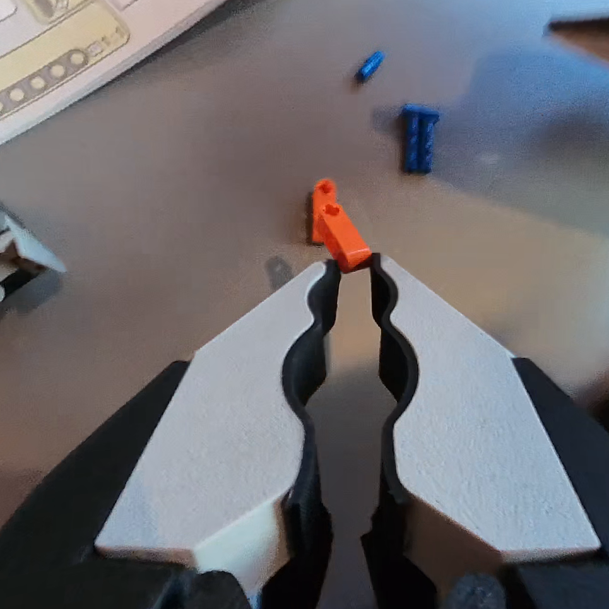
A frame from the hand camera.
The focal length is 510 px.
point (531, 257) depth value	7.9 in
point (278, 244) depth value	7.5 in
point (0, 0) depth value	7.7 in
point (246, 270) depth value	7.4 in
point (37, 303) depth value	7.0 in
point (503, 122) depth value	8.5 in
